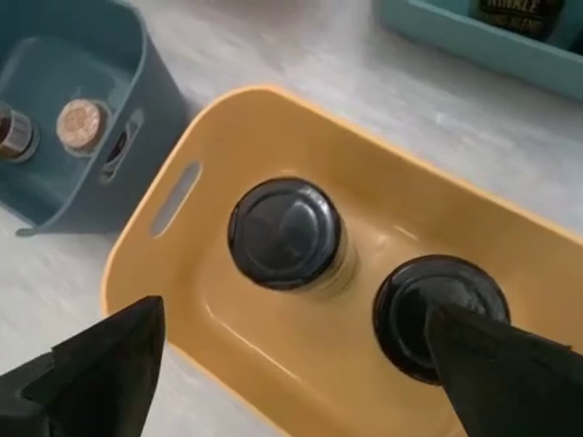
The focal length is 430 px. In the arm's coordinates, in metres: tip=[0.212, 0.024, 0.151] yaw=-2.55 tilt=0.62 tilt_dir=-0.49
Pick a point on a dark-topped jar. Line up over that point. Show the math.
Dark-topped jar: pixel (292, 251)
Going straight down, the gripper lands at: (356, 317)
Offset right in the image ≈ -0.012 m
Offset up in the image ≈ 0.024 m
Image right, in the arm's axes = (cos(yaw), sin(yaw)) = (cos(-2.55), sin(-2.55)) = (-0.830, -0.558)
Image up, in the arm's axes = (-sin(yaw), cos(yaw)) = (0.558, -0.830)
Move = offset right × image right + offset up × image up = -0.012 × (-0.830, -0.558) + 0.024 × (0.558, -0.830) = (0.023, -0.013) m
New position = tip + move = (0.212, 0.024) + (0.023, -0.013) = (0.235, 0.011) m
Distance to move = √(0.023² + (-0.013)²) = 0.026 m
Lined up already (within 0.02 m)? 0.026 ≥ 0.02, so no
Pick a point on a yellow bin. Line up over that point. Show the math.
Yellow bin: pixel (286, 346)
Going straight down, the gripper lands at: (356, 317)
Offset right in the image ≈ -0.041 m
Offset up in the image ≈ -0.016 m
Image right, in the arm's axes = (cos(yaw), sin(yaw)) = (cos(-2.55), sin(-2.55)) = (-0.830, -0.558)
Image up, in the arm's axes = (-sin(yaw), cos(yaw)) = (0.558, -0.830)
Move = offset right × image right + offset up × image up = -0.041 × (-0.830, -0.558) + (-0.016) × (0.558, -0.830) = (0.025, 0.036) m
New position = tip + move = (0.212, 0.024) + (0.025, 0.036) = (0.237, 0.060) m
Distance to move = √(0.025² + 0.036²) = 0.044 m
Lined up already (within 0.02 m)? 0.044 ≥ 0.02, so no
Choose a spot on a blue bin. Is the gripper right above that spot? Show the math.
Blue bin: pixel (44, 52)
Going straight down, the gripper lands at: (356, 317)
Offset right in the image ≈ -0.238 m
Offset up in the image ≈ 0.211 m
Image right, in the arm's axes = (cos(yaw), sin(yaw)) = (cos(-2.55), sin(-2.55)) = (-0.830, -0.558)
Image up, in the arm's axes = (-sin(yaw), cos(yaw)) = (0.558, -0.830)
Move = offset right × image right + offset up × image up = -0.238 × (-0.830, -0.558) + 0.211 × (0.558, -0.830) = (0.315, -0.042) m
New position = tip + move = (0.212, 0.024) + (0.315, -0.042) = (0.527, -0.018) m
Distance to move = √(0.315² + (-0.042)²) = 0.318 m
Lined up (within 0.02 m)? 0.318 ≥ 0.02, so no
